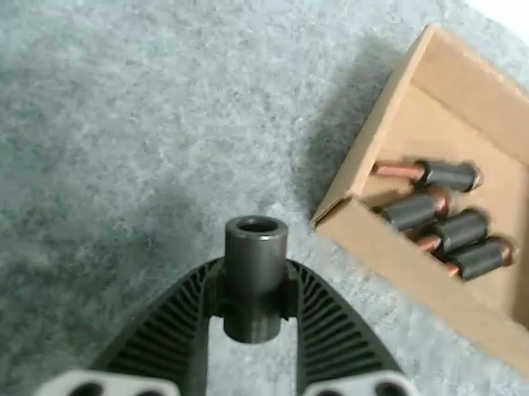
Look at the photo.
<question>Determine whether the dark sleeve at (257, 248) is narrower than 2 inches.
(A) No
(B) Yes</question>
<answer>B</answer>
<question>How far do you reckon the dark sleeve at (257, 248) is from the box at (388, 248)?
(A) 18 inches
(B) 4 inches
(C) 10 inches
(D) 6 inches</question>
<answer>B</answer>
